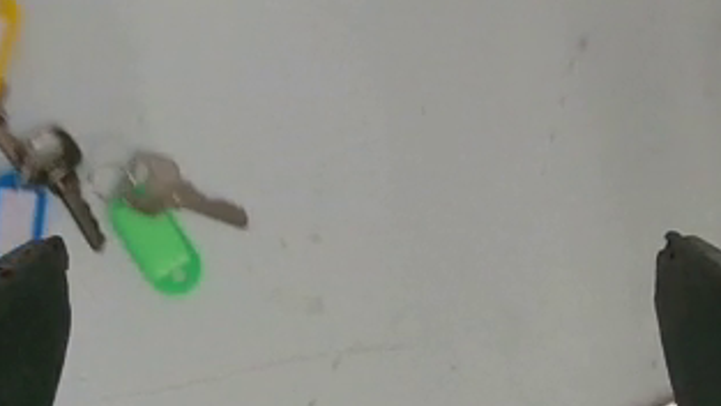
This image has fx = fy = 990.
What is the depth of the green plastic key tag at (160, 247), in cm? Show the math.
Real size ≈ 3.8 cm
Opposite edges: (135, 211), (188, 289)
Apparent size = √((188 − 135)² + (289 − 211)²) = 94 px
Distance from the camera = focal length × real size ÷ apparent size = 990 × 3.8 ÷ 94 = 40.0 cm
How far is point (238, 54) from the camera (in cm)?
40.8
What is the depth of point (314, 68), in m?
0.41
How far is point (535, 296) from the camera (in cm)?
40.8
